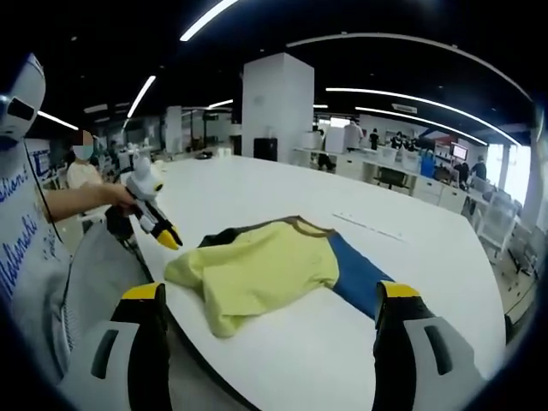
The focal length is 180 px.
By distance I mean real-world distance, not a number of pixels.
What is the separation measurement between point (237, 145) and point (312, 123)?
5.399ft

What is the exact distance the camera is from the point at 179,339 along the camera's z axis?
20.9 cm

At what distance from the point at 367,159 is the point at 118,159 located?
5.694 metres

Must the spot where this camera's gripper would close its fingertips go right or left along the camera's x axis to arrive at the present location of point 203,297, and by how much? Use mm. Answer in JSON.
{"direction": "left", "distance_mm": 137}

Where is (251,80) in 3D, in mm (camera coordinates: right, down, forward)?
(-378, -2434, 2868)

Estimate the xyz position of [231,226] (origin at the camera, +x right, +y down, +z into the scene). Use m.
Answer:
(-0.118, 0.060, 0.534)

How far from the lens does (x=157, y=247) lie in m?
0.410

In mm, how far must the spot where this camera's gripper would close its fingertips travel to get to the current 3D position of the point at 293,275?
241

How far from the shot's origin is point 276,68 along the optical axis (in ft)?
8.168

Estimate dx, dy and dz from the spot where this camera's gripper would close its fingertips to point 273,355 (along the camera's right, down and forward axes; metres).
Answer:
(-0.008, 0.160, 0.069)

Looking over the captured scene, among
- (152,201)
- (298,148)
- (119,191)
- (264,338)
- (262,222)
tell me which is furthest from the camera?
(298,148)

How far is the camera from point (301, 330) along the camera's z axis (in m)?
0.240

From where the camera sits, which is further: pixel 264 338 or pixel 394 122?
pixel 394 122

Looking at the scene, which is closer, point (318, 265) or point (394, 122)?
point (318, 265)

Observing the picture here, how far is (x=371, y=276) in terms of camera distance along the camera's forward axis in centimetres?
33.7

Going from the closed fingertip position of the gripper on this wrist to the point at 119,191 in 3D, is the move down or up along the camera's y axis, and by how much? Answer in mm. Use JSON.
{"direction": "up", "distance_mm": 88}

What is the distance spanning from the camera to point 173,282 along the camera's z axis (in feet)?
1.024

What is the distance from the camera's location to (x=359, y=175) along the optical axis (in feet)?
7.417

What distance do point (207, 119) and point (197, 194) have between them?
18.904 ft

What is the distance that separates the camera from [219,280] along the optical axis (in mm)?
304

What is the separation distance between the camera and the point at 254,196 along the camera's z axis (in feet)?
2.517

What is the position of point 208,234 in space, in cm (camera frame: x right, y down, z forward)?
(-17.7, 7.8, 49.0)

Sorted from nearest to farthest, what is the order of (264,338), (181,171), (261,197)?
(264,338) → (261,197) → (181,171)

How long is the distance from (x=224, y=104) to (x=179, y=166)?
17.437 feet

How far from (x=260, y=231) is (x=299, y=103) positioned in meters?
3.188

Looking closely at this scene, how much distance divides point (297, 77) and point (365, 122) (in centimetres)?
433.0

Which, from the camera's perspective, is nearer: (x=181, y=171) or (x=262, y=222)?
(x=262, y=222)
